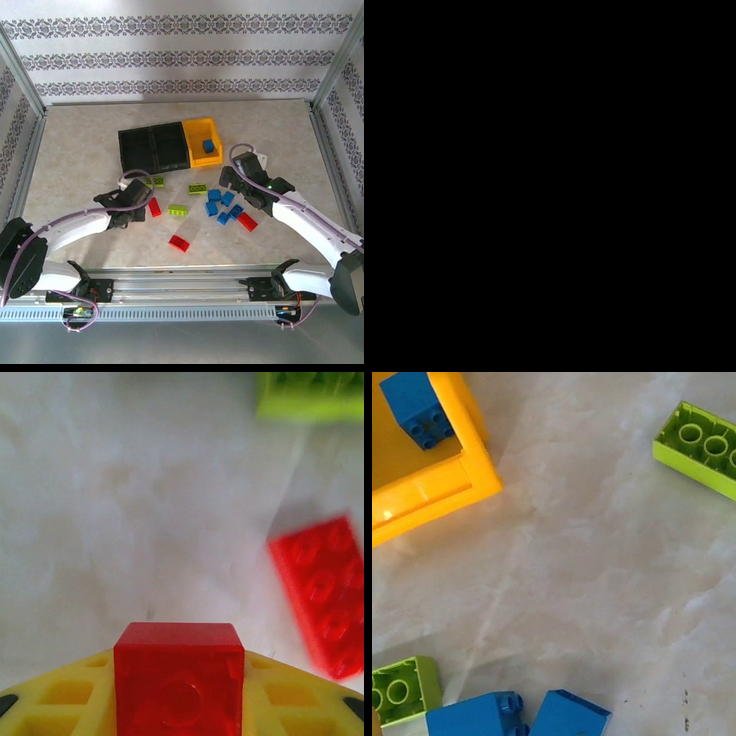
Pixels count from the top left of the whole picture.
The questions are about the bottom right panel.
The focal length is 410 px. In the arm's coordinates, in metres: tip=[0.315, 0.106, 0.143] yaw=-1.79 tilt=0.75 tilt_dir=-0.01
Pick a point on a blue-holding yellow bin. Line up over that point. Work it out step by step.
Blue-holding yellow bin: at (404, 510)
Where the gripper would land: (627, 705)
Gap right in the picture ≈ -0.123 m
Gap up in the picture ≈ 0.109 m
Picture right, in the arm's axes = (cos(yaw), sin(yaw)) = (cos(-1.79), sin(-1.79)) = (-0.217, -0.976)
Picture up, in the arm's axes = (-sin(yaw), cos(yaw)) = (0.976, -0.217)
Move = gap right * picture right + gap up * picture up = -0.123 * (-0.217, -0.976) + 0.109 * (0.976, -0.217) = (0.133, 0.096) m
New position = tip + move = (0.315, 0.106) + (0.133, 0.096) = (0.448, 0.202) m
Length of the move = sqrt(0.133^2 + 0.096^2) = 0.164 m
Lined up before the move (within 0.02 m)? 0.164 >= 0.02, so no
